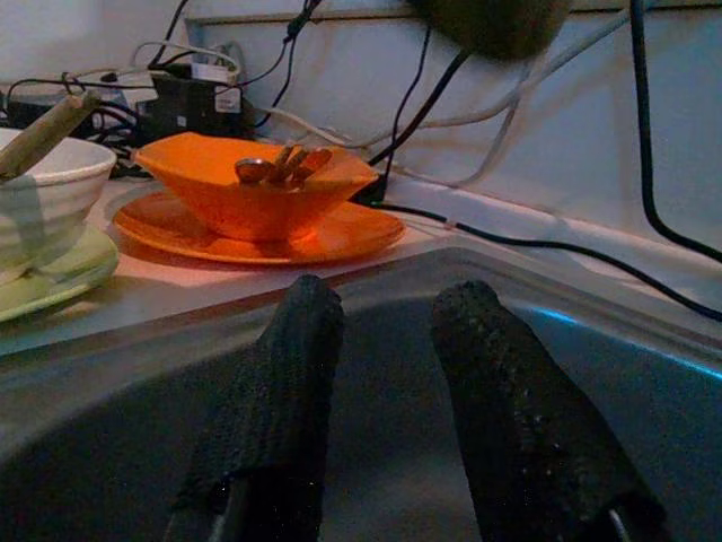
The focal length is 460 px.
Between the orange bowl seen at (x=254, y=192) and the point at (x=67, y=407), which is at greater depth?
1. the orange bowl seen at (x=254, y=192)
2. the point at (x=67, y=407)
1
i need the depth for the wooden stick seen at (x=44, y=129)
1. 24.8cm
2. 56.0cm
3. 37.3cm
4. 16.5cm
4
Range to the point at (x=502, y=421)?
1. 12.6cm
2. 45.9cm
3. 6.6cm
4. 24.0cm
3
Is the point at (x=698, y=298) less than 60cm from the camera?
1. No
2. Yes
2
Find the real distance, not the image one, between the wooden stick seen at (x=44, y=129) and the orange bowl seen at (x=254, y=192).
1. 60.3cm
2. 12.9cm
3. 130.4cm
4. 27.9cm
2
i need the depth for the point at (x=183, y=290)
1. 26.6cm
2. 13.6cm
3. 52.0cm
1
